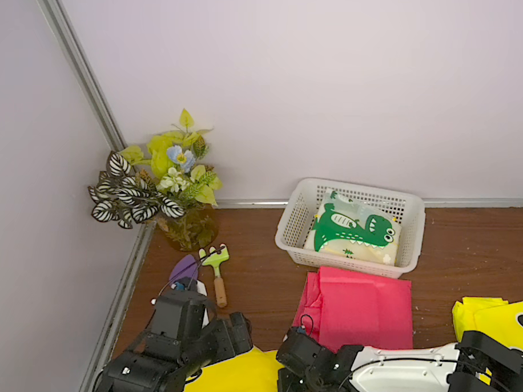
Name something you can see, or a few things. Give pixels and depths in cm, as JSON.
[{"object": "artificial plant in vase", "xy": [169, 181], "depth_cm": 96.7}]
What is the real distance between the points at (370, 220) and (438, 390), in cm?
64.4
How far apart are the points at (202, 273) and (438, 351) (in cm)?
71.5
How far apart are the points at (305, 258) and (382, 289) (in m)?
0.209
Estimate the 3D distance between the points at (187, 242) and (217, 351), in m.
0.526
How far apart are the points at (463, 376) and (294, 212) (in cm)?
70.0
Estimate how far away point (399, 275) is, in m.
1.020
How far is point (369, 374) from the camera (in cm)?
60.6
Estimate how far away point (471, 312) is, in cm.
97.5
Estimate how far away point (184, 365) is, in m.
0.540
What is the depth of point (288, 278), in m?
1.068
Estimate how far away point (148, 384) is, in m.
0.484
